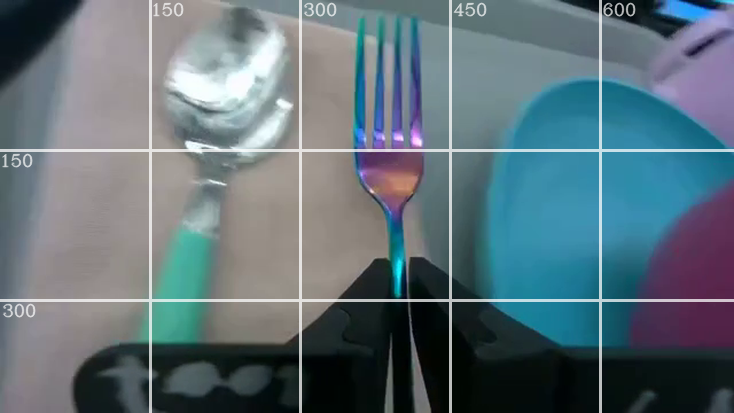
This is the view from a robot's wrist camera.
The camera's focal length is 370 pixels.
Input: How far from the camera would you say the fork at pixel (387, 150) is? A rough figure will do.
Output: 0.12 m.
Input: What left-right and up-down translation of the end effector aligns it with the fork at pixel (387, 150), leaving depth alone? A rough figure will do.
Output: 0.00 m to the left, 0.03 m up.
